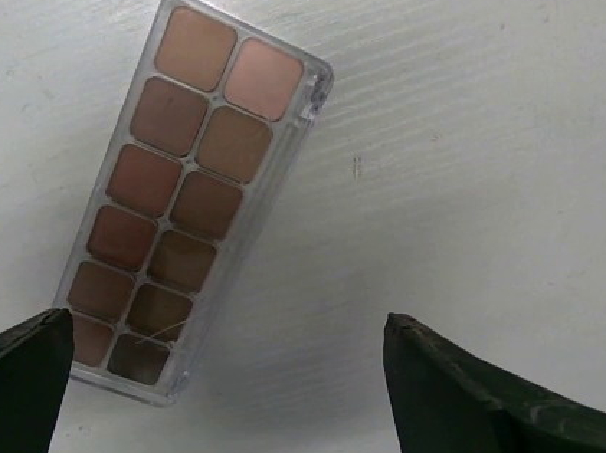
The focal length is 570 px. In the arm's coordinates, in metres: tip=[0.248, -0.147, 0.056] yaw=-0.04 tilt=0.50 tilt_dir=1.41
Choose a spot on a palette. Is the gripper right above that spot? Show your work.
Palette: pixel (225, 99)
Where the gripper would land: (222, 263)
Gap right in the picture ~ 0.002 m
Gap up in the picture ~ 0.053 m
Picture right, in the arm's axes = (cos(yaw), sin(yaw)) = (cos(-0.04), sin(-0.04)) = (0.999, -0.040)
Picture up, in the arm's axes = (-sin(yaw), cos(yaw)) = (0.040, 0.999)
Move = gap right * picture right + gap up * picture up = 0.002 * (0.999, -0.040) + 0.053 * (0.040, 0.999) = (0.004, 0.053) m
Goal = tip + move = (0.248, -0.147) + (0.004, 0.053) = (0.252, -0.094) m
Distance to move = sqrt(0.004**2 + 0.053**2) = 0.053 m
Lined up (within 0.02 m)? 0.053 >= 0.02, so no
